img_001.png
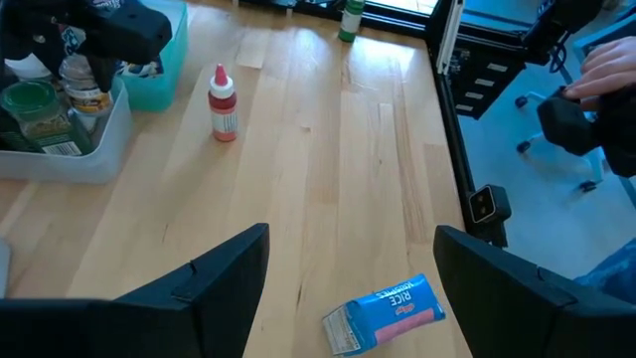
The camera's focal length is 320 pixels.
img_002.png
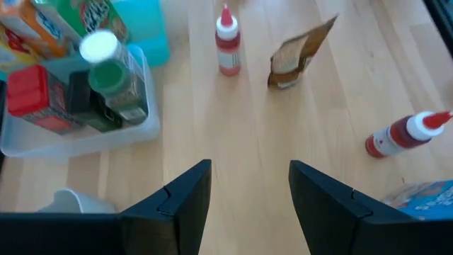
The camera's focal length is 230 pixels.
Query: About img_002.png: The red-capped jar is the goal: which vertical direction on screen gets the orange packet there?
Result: Down
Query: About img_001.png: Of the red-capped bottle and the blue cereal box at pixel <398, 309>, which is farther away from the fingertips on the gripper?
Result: The red-capped bottle
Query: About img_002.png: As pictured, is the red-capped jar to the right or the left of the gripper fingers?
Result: Left
